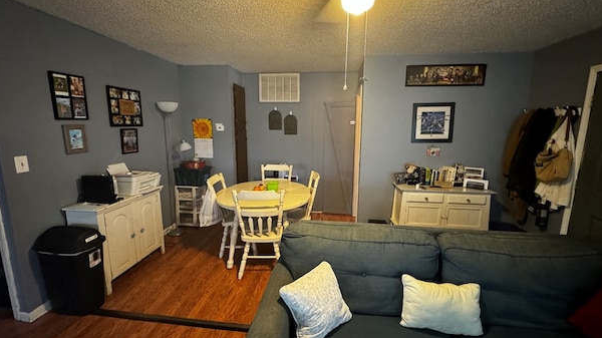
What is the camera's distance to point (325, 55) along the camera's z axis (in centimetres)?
317

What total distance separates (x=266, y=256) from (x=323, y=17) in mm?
2293

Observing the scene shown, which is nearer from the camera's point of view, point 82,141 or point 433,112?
point 82,141

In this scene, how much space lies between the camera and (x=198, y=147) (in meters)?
3.90

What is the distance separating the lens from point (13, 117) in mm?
1839

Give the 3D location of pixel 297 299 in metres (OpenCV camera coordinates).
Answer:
(-0.02, 0.61, 1.20)

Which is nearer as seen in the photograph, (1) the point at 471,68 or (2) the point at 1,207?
(2) the point at 1,207

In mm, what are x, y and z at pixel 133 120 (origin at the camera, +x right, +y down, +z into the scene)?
(-1928, -554, 2971)

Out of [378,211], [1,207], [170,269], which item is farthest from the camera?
[378,211]

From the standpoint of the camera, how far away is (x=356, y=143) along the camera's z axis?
396 centimetres

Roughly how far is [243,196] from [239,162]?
1.78m

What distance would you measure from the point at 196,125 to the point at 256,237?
87.1 inches

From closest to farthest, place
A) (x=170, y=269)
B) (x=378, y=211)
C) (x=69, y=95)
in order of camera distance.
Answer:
(x=69, y=95) < (x=170, y=269) < (x=378, y=211)

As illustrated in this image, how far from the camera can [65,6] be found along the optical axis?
1913 mm

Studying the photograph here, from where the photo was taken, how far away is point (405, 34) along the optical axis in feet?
7.86

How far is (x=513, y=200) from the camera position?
9.56 ft

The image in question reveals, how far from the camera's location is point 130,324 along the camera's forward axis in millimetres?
1926

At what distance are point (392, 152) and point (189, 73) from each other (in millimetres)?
3076

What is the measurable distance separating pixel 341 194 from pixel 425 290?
122 inches

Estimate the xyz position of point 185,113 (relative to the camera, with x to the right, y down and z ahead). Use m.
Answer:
(-1.73, -0.82, 3.84)

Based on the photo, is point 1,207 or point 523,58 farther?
point 523,58

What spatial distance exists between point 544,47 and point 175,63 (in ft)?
14.7

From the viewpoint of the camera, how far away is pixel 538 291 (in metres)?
1.34
